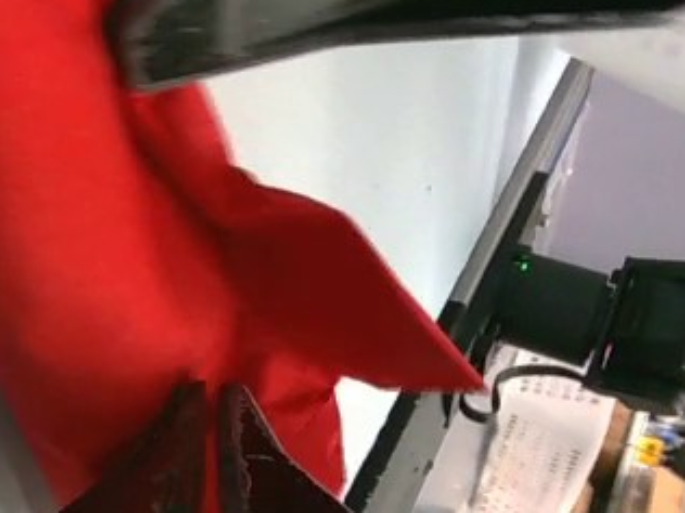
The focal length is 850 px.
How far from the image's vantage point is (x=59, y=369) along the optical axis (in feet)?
0.365

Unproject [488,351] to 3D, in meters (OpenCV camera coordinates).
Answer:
(0.091, 0.062, 0.558)

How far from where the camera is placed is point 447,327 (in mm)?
471

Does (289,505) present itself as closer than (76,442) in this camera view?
Yes

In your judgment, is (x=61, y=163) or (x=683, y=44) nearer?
(x=61, y=163)

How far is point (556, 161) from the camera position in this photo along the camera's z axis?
714 millimetres

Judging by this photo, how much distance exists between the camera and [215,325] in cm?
14.4

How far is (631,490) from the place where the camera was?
4.751 m

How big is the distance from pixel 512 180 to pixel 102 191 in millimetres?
482

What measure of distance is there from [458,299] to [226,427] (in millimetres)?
376

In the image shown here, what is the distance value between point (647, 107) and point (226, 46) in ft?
2.472

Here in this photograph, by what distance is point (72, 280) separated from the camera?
0.105 m

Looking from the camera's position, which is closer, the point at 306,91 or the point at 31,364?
the point at 31,364

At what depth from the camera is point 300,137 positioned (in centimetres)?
19.9

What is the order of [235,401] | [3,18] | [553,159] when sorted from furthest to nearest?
[553,159] > [235,401] > [3,18]

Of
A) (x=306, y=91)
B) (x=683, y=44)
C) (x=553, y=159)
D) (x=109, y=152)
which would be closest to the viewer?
(x=109, y=152)

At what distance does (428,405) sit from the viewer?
18.84 inches

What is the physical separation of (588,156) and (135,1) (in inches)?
31.14

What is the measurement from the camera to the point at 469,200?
1.460ft

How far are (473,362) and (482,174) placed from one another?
0.444 feet

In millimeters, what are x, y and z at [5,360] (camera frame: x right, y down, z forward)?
(-45, 14, 107)

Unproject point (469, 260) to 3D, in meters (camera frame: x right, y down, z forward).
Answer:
(0.071, 0.003, 0.503)

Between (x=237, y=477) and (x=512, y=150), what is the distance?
455 mm
